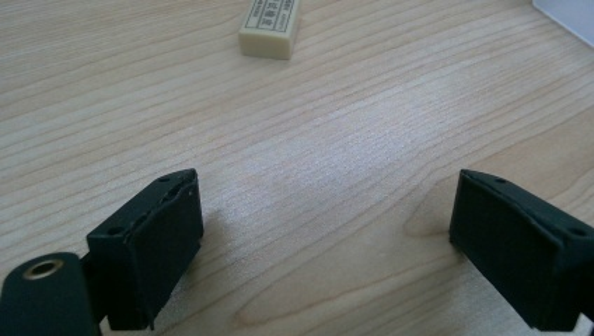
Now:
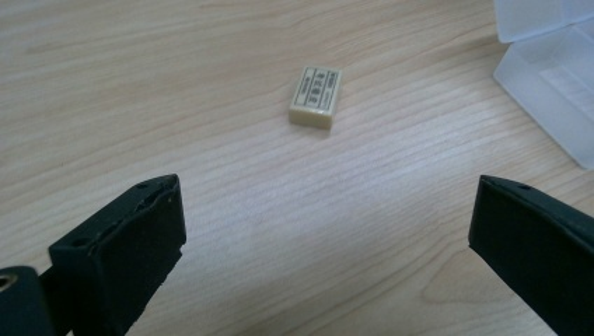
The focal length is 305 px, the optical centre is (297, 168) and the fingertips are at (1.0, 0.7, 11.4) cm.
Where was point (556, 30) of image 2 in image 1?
out of view
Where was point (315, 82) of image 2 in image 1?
[269, 5]
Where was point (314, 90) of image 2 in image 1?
[268, 12]
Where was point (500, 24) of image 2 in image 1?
out of view
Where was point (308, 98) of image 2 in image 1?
[261, 21]
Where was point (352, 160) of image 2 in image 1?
[315, 89]
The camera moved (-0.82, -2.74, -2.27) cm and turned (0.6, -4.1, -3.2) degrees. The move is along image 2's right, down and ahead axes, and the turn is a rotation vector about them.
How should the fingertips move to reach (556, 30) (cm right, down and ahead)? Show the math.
Match in image 1: out of view, so can't triangulate
Depth by eye ≈ 16.7 cm
Right of the camera = (x − centre x) × depth ÷ focal length = (556 − 297) × 16.7 ÷ 305 = 14.2 cm
Down from the camera = (y − centre y) × depth ÷ focal length = (30 − 168) × 16.7 ÷ 305 = -7.6 cm
Offset = (right, down, depth) − fingertips = (14.2, -7.6, 16.7) − (1.0, 0.7, 11.4) = (13.2, -8.3, 5.3) cm
Between the fingers? no
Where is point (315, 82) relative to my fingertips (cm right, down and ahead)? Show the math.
Match in image 1: (269, 5)
Lens distortion: small
Corrected for the turn = (269, 5) rotated by (-0.6, 4.1, 3.2) degrees = (300, 9)
Disparity in y = 9 − 82 = -73 px
Pixels from centre = 9 − 168 = -159 px
Depth = (focal length × move down − pixels from centre × move ahead) ÷ disparity = (305 × (-2.74) − (-159) × (-2.27)) ÷ (-73) = (-835.7 − 360.93) ÷ (-73) = -1196.63 ÷ (-73) = 16.4 cm
Right of the camera = (x − centre x) × depth ÷ focal length = (315 − 297) × 16.4 ÷ 305 = 1.0 cm
Down from the camera = (y − centre y) × depth ÷ focal length = (82 − 168) × 16.4 ÷ 305 = -4.6 cm
Offset = (right, down, depth) − fingertips = (1.0, -4.6, 16.4) − (1.0, 0.7, 11.4) = (0.0, -5.3, 5.0) cm
Between the fingers? no
